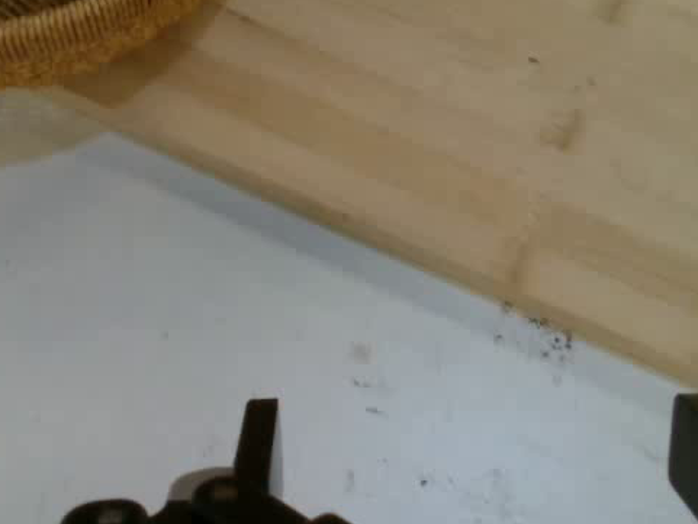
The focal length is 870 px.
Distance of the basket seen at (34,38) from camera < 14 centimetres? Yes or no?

no

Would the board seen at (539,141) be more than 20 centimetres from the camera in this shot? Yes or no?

yes

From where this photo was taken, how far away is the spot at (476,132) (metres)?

0.416 metres

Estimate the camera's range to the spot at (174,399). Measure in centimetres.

37.1 centimetres

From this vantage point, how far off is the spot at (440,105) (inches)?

16.5 inches

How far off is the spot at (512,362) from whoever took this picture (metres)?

0.382 metres

